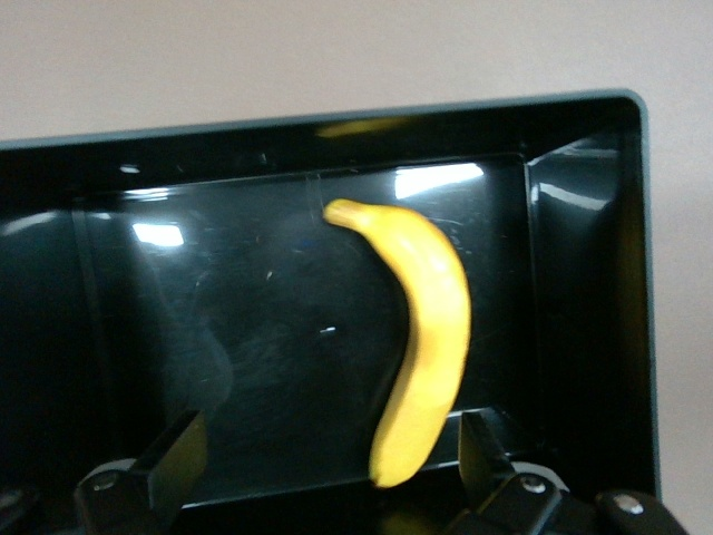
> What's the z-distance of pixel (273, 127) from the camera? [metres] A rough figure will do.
0.19 m
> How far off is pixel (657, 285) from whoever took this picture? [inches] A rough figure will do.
12 in
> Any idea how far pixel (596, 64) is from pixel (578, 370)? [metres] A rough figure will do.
0.21 m
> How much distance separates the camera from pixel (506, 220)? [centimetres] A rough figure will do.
30 cm
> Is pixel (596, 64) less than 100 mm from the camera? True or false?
False
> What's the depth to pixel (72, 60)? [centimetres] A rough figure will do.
27 cm
